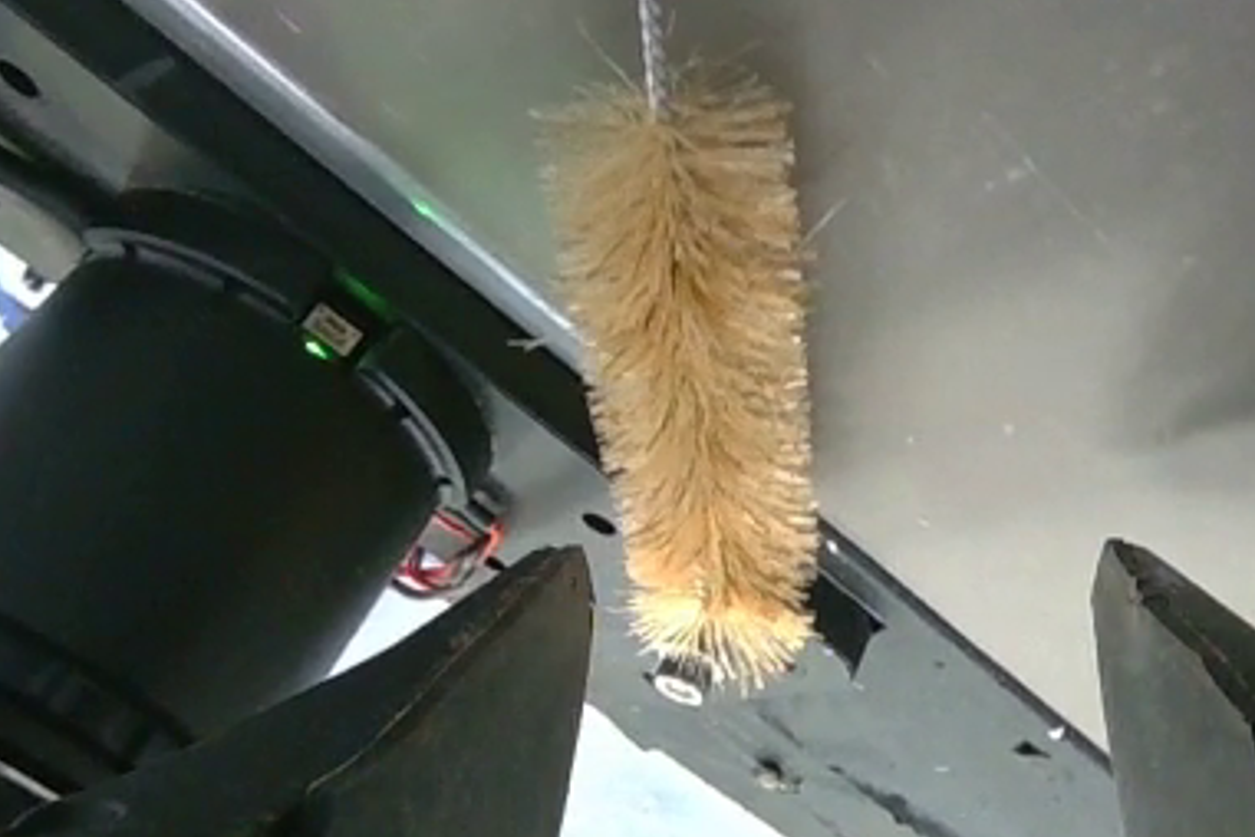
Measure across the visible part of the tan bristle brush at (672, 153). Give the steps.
Real size ≈ 2.4 cm
Edges: (548, 167), (791, 141)
Size in pixels = √((791 - 548)² + (167 - 141)²) = 244 px
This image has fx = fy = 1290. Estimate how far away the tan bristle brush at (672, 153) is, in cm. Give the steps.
Distance from the camera = focal length × real size / size in pixels = 1290 × 2.4 / 244 = 12.7 cm
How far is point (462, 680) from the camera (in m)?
0.101
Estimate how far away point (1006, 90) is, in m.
0.120
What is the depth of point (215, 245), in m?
0.170
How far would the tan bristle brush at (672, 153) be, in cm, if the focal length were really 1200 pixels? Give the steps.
Distance from the camera = focal length × real size / size in pixels = 1200 × 2.4 / 244 = 11.8 cm
